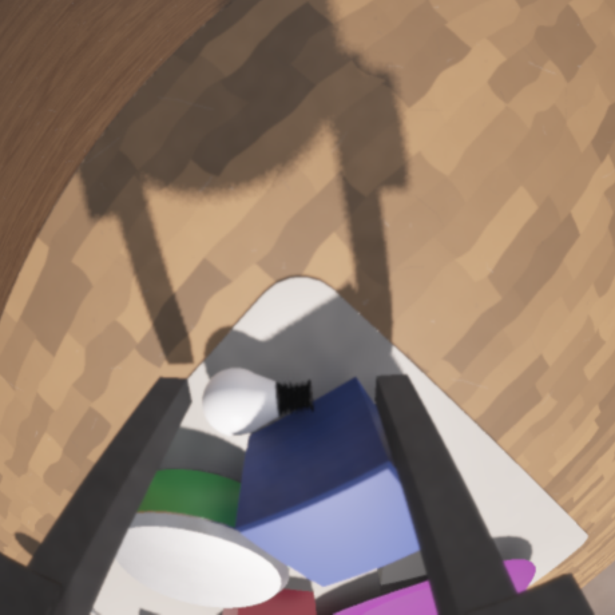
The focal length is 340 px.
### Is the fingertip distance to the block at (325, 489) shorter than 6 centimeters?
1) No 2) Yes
2)

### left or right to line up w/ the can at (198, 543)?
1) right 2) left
2)

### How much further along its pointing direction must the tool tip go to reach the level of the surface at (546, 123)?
2.2 centimeters.

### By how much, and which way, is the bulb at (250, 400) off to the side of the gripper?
0.9 centimeters to the left.

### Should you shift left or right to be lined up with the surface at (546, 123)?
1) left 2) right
2)

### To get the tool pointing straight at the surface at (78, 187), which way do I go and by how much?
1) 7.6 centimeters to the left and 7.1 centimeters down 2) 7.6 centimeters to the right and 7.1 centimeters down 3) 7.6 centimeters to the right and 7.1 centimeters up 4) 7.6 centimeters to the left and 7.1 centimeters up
4)

